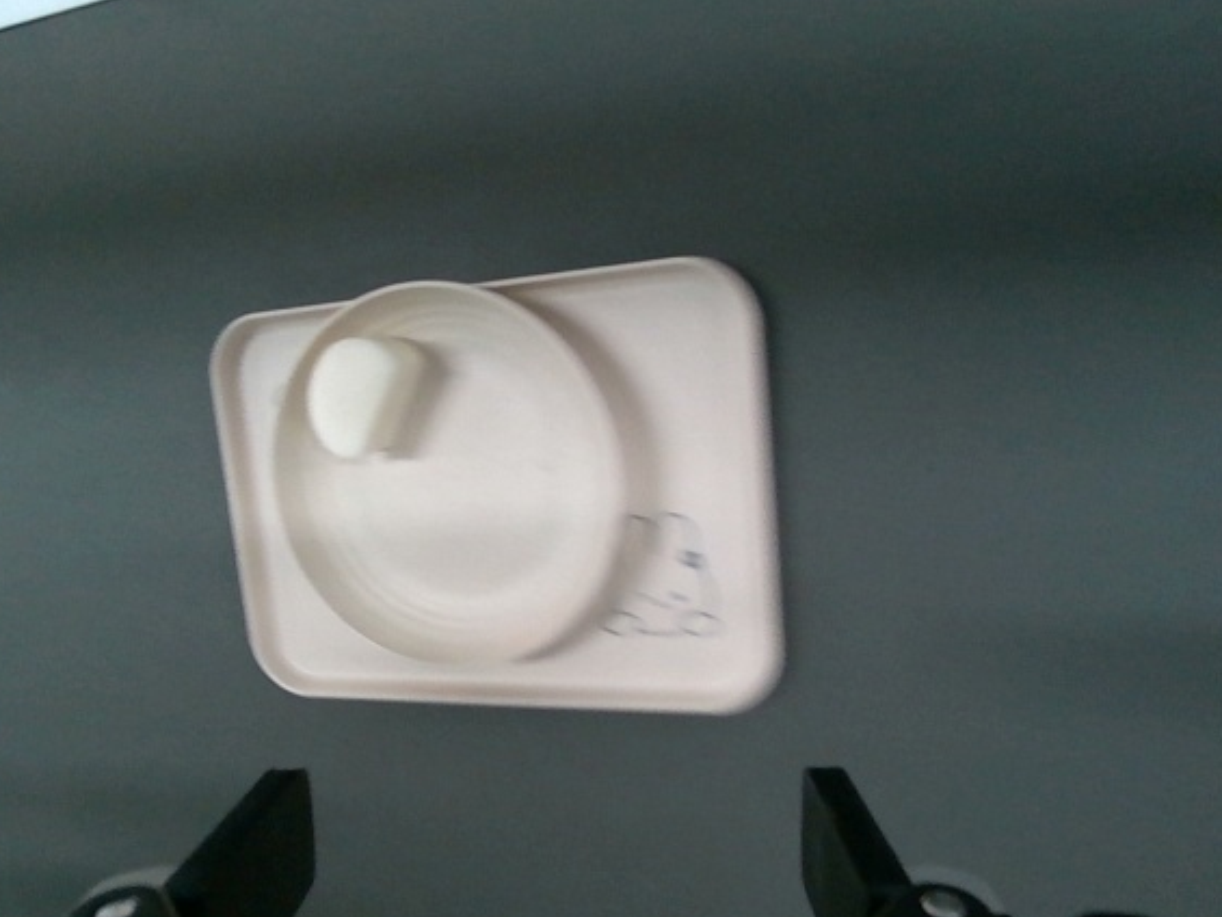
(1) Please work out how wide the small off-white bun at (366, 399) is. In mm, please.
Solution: 54 millimeters
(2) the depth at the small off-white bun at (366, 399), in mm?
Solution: 417 millimeters
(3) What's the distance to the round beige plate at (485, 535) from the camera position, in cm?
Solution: 44.4 centimeters
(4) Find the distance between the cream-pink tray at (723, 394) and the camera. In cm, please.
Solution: 39.5 centimeters
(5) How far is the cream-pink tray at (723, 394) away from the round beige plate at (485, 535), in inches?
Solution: 5.7 inches
